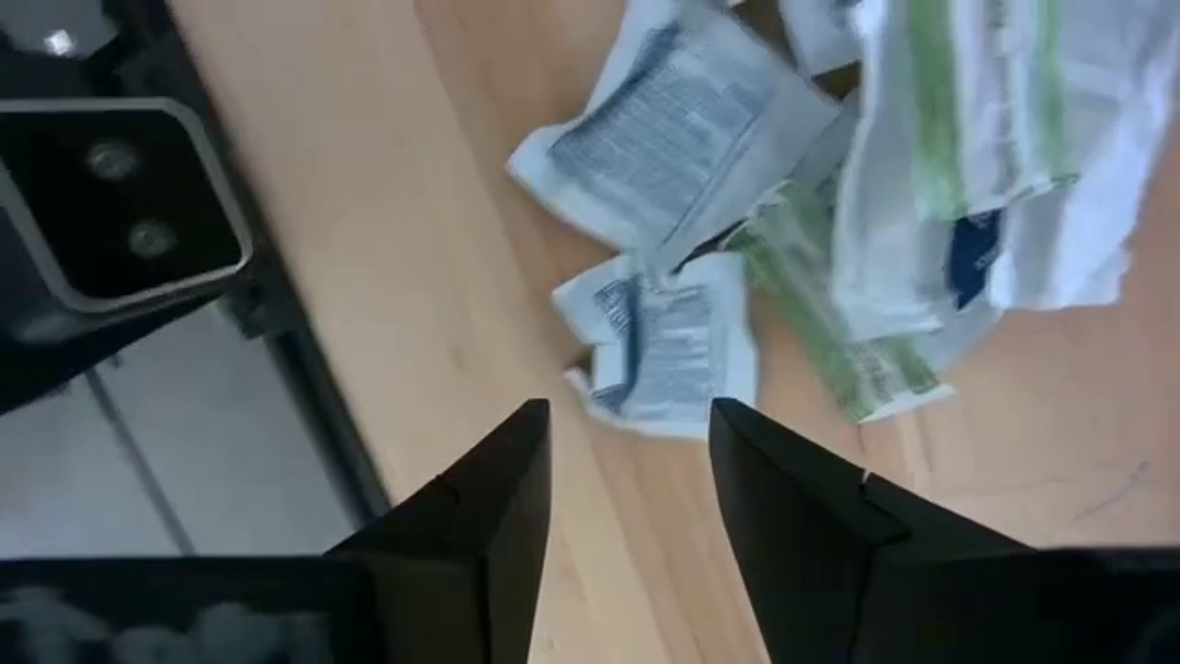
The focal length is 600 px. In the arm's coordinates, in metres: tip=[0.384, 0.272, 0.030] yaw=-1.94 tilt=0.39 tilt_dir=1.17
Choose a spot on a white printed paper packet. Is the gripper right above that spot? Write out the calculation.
White printed paper packet: pixel (660, 323)
Where the gripper would land: (680, 371)
Error right in the image: about -0.005 m
Error up in the image: about 0.012 m
Image right, in the arm's axes = (cos(yaw), sin(yaw)) = (cos(-1.94), sin(-1.94)) = (-0.361, -0.933)
Image up, in the arm's axes = (-sin(yaw), cos(yaw)) = (0.933, -0.361)
Move = error right * image right + error up * image up = -0.005 * (-0.361, -0.933) + 0.012 * (0.933, -0.361) = (0.013, 0.000) m
Goal = tip + move = (0.384, 0.272) + (0.013, 0.000) = (0.397, 0.272) m
Distance to move = sqrt(0.013^2 + 0.000^2) = 0.013 m
Lined up (within 0.02 m)? 0.013 < 0.02, so yes
